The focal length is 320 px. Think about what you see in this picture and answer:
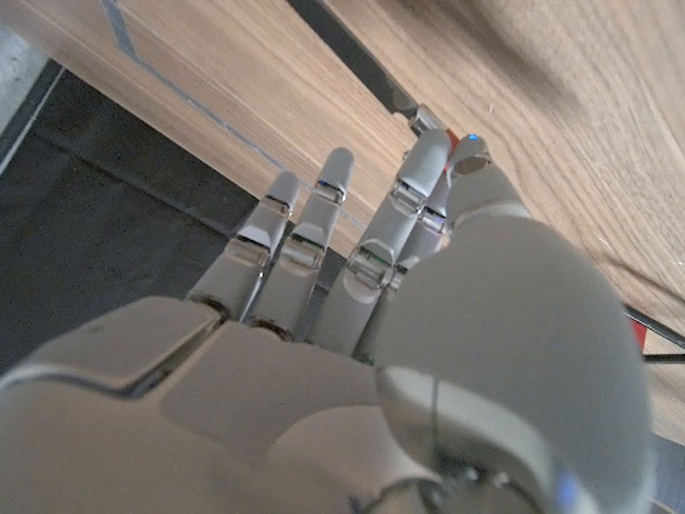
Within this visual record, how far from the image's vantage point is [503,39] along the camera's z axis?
0.472 ft

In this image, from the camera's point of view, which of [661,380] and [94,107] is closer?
[661,380]

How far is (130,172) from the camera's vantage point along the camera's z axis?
1.983 ft

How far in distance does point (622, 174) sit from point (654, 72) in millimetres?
63

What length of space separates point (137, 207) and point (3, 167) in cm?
18.7

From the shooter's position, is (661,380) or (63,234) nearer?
(661,380)

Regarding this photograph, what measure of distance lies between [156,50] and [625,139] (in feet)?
1.288

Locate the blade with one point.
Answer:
(356, 62)

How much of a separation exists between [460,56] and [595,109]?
6.9 centimetres

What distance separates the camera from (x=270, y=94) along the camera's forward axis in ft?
0.948

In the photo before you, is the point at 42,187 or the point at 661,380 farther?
the point at 42,187

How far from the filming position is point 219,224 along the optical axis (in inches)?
25.83

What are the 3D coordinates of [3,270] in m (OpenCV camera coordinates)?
(-0.550, 0.021, 0.545)

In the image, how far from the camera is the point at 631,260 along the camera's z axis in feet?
0.749

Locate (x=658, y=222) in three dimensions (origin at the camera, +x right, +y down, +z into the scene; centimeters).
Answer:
(19.4, -2.0, 18.5)

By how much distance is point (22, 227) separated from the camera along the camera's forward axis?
0.553m

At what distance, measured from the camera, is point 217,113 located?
38.9 centimetres

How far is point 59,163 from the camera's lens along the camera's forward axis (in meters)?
0.569
